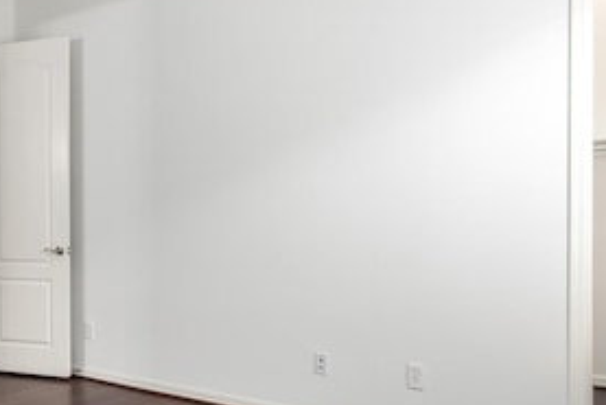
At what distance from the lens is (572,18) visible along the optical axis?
3124 millimetres

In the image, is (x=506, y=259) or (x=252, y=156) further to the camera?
(x=252, y=156)

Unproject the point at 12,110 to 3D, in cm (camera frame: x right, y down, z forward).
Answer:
(-214, -68, 455)

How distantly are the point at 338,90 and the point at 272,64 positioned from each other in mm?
453

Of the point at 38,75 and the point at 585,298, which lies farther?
the point at 38,75

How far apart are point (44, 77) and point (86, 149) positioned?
60 cm

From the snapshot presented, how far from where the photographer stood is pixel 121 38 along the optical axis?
14.5ft

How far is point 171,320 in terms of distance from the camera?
13.7 ft

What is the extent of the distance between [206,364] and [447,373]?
1.47 m

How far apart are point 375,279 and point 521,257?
2.32 feet

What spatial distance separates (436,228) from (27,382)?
295 centimetres

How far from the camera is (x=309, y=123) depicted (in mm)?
3751

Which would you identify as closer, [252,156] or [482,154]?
[482,154]

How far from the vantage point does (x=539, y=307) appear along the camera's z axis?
318 centimetres

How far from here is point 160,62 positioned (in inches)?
168

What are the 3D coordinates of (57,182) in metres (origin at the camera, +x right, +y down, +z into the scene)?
(-1.75, -0.14, 4.45)

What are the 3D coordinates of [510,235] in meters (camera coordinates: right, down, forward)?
(0.92, 0.16, 3.25)

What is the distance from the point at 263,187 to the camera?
12.7 ft

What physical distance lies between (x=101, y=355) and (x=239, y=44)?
7.64ft

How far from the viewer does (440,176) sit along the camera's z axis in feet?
11.2

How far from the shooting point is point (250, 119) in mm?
3928
